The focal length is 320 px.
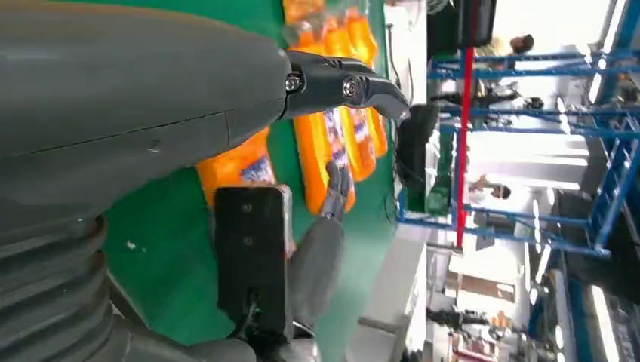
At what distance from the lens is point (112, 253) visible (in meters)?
0.264

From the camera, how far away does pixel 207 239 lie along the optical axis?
0.359 m
